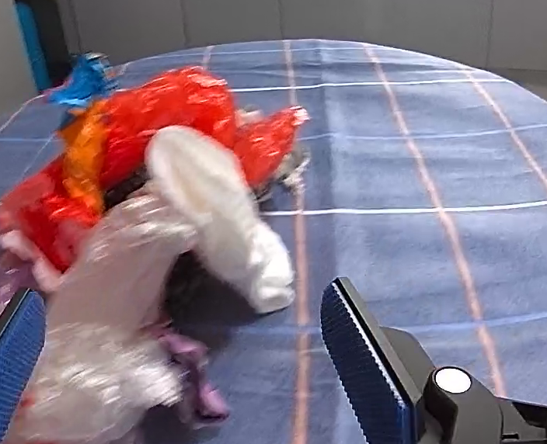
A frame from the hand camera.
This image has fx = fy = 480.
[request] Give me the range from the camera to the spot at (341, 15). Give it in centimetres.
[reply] 168.3 cm
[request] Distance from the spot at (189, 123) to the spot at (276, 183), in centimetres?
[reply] 9.9 cm
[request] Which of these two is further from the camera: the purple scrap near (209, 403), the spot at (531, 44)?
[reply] The spot at (531, 44)
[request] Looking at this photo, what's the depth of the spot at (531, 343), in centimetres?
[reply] 20.2 cm
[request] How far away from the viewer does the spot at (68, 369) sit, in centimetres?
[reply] 12.9 cm
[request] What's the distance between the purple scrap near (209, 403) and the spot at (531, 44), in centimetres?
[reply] 204.9 cm
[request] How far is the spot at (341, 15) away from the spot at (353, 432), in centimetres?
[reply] 174.6 cm
